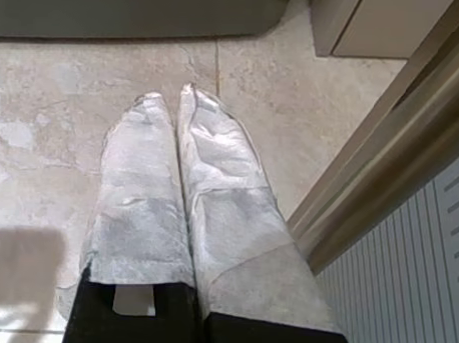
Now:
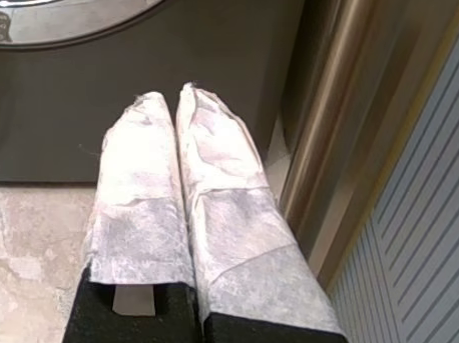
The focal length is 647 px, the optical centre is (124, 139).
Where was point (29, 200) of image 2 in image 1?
[18, 57]
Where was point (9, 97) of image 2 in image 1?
out of view
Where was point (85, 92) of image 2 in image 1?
out of view
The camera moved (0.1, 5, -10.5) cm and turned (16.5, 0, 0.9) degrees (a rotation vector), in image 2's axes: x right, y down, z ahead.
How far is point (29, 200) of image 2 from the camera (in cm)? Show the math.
Match in image 1: (18, 57)
Lens distortion: small
Corrected for the turn = (18, 57) rotated by (-16.5, 0, -0.9) degrees = (18, 246)
Parallax in y = 246 - 200 = 46 px
Pixels from centre = 246 - 139 = 107 px
Depth = (focal length * move down - pixels from centre * move ahead) / parallax = (647 * 5 - 107 * (-10.5)) / 46 = (3235 - (-1123.5)) / 46 = 4358.5 / 46 = 94.8 cm
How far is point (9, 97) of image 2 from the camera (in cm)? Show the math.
Match in image 1: out of view, so can't triangulate
Depth by eye ~ 84.0 cm
